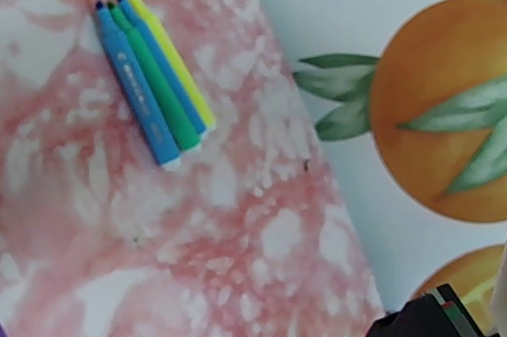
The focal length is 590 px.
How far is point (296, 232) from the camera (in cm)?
53.6
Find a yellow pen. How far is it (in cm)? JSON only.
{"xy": [146, 15], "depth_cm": 41.2}
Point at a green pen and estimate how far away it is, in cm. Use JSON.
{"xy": [173, 113], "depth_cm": 40.1}
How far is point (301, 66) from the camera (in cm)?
67.9
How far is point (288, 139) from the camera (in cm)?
58.5
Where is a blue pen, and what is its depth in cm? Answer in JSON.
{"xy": [116, 48], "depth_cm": 37.5}
